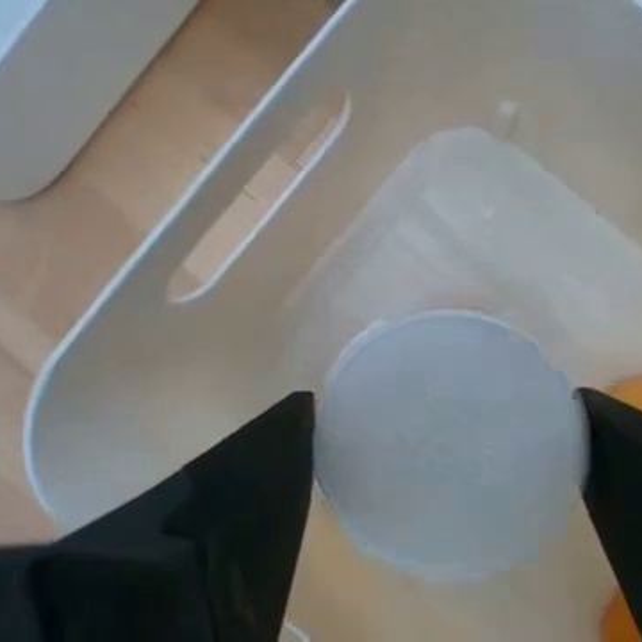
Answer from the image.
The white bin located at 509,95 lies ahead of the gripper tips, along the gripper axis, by 0.09 metres.
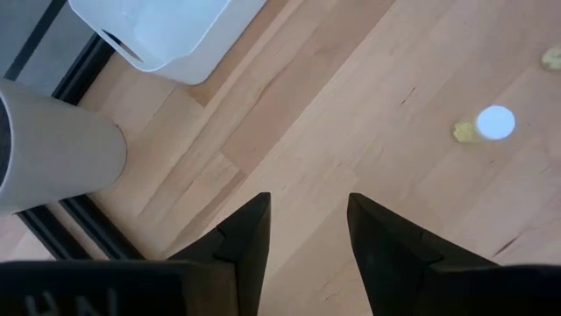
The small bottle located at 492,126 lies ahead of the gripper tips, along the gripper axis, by 0.12 metres.
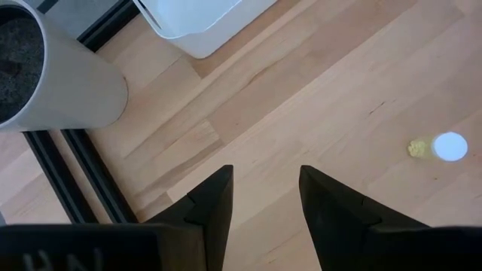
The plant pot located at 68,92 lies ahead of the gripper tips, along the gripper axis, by 0.15 metres.
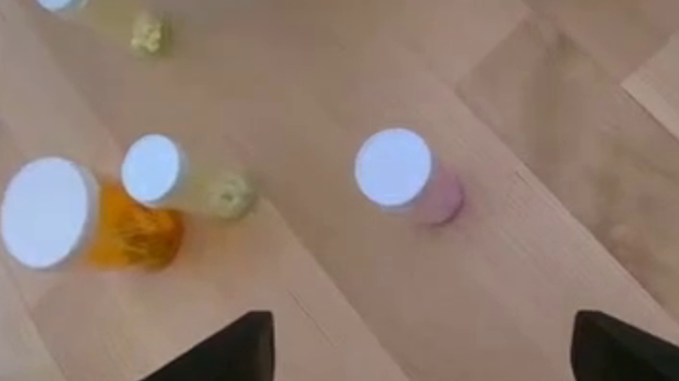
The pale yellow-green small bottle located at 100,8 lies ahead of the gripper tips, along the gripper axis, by 0.20 metres.
